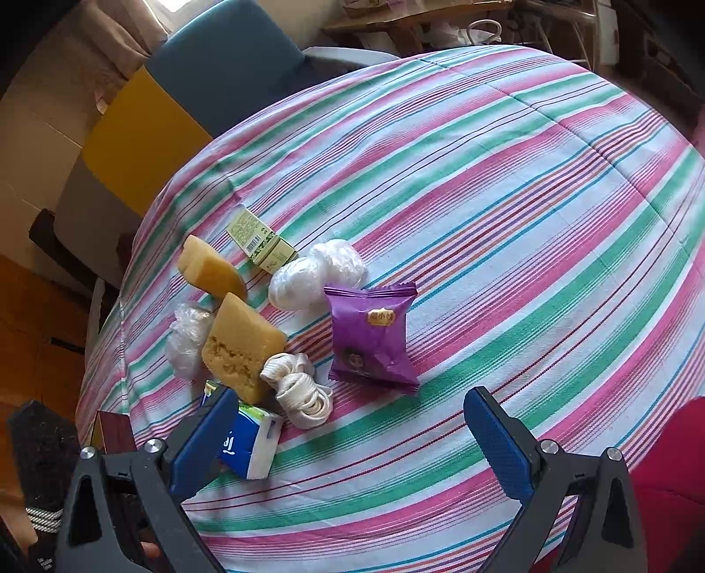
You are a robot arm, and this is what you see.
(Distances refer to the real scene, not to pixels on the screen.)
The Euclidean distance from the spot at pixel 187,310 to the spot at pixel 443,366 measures 217 mm.
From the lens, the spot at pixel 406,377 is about 136 mm away.
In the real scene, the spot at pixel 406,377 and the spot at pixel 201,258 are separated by 185 mm, point to point.
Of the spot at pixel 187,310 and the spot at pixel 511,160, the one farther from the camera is the spot at pixel 187,310.
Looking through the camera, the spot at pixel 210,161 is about 298 mm away.
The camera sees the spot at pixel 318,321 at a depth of 193 mm.
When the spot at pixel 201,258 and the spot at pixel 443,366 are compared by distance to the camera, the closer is the spot at pixel 443,366.
